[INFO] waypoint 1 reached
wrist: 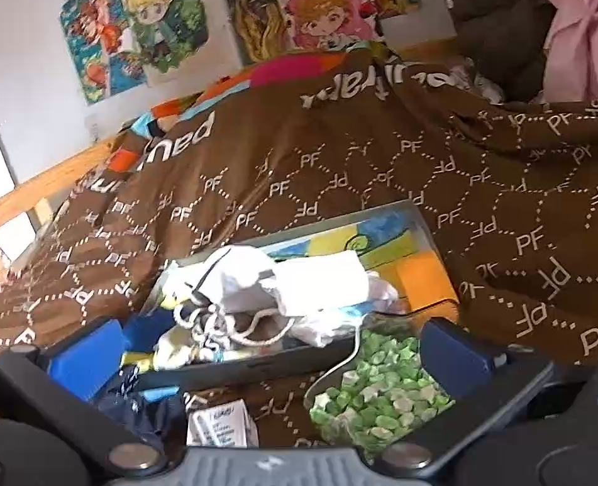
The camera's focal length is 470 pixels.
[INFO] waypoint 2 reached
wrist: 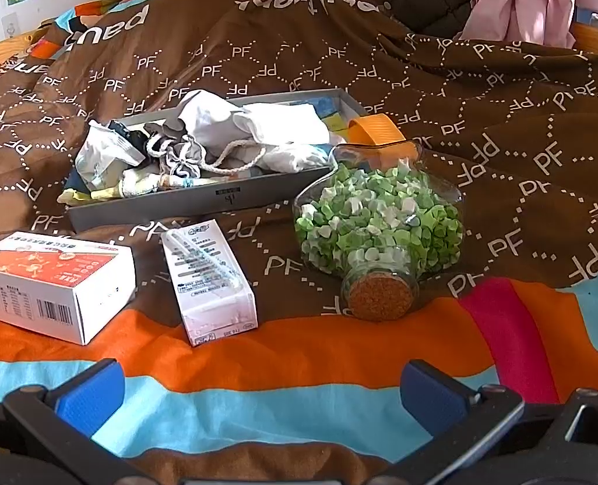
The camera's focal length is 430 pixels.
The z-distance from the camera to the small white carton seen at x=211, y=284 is 0.308 metres.
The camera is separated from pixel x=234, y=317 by 0.305 metres.
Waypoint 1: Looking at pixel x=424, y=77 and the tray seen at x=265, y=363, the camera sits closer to the tray seen at x=265, y=363.
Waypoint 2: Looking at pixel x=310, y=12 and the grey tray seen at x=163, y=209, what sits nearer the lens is the grey tray seen at x=163, y=209.
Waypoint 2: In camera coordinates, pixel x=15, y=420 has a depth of 0.062 metres.
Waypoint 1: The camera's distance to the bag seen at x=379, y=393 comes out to 0.320 metres.
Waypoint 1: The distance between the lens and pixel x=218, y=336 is 0.424 metres.
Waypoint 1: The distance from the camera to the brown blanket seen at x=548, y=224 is 0.426 metres.
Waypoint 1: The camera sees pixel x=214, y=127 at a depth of 0.883 metres.
